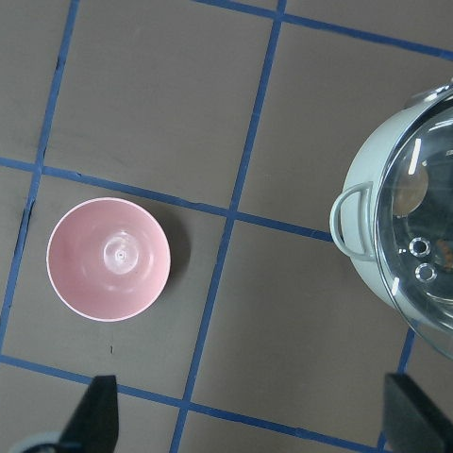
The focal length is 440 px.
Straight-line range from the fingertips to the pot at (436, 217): 37 cm.
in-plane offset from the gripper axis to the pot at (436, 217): 22 cm to the right / 4 cm up.
